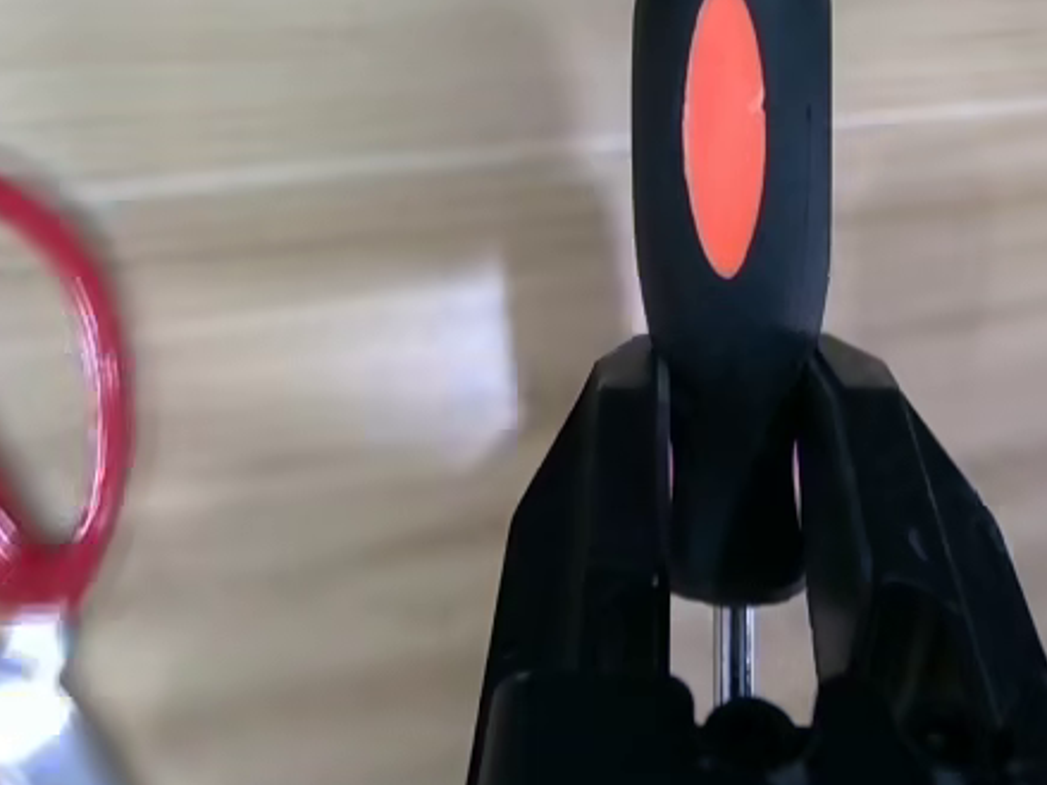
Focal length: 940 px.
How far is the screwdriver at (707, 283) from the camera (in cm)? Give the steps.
Physical span ≈ 2.3 cm
Edges: (642, 283), (826, 283)
Span in the image = 826 − 642 = 184 px
Distance from the camera = focal length × physical span ÷ span in the image = 940 × 2.3 ÷ 184 = 11.8 cm
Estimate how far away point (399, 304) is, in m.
0.19
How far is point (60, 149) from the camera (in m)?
0.18
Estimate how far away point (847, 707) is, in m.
0.06
